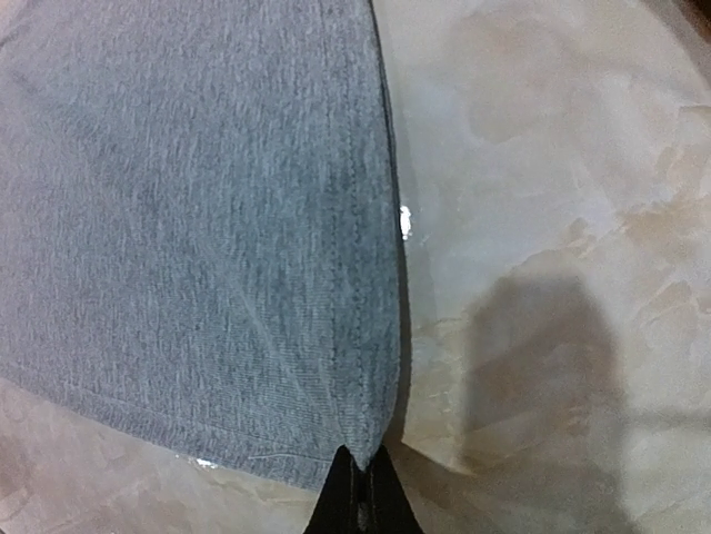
1. Any idea how far the spot at (226, 184) is from the spot at (537, 225)?
A) 5.5in B) 3.6in
B
2. How far away does the spot at (349, 147) sit from the point where this was shot?
A) 0.9in B) 2.0in C) 4.1in D) 8.5in
C
3. Depth estimate for the spot at (226, 184), please.
A) 4.5in B) 2.4in
A
4. What distance is the spot at (278, 335) from the camera at?
A) 4.2in B) 1.9in
A
5. Say the depth of the spot at (533, 152).
A) 3.7in B) 7.6in
A
6. At what distance from the camera does the spot at (540, 403) appear?
A) 5.3in B) 3.5in C) 1.5in D) 2.3in
B
